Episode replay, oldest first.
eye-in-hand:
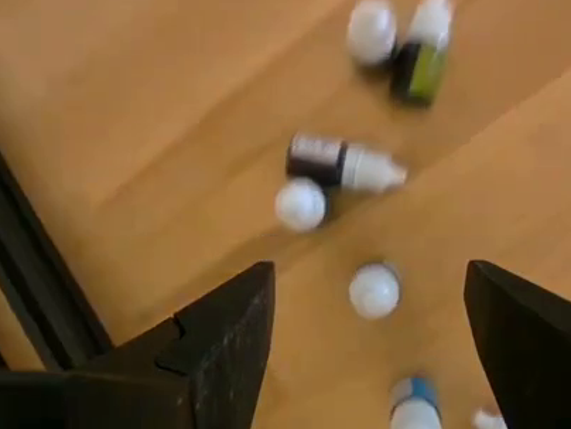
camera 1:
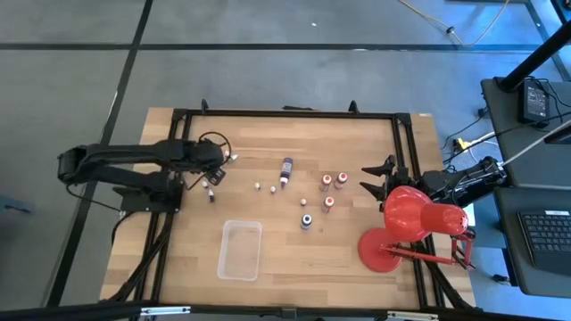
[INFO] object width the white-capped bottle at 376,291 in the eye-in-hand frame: 2 centimetres.
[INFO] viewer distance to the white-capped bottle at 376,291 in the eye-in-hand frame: 18 centimetres.
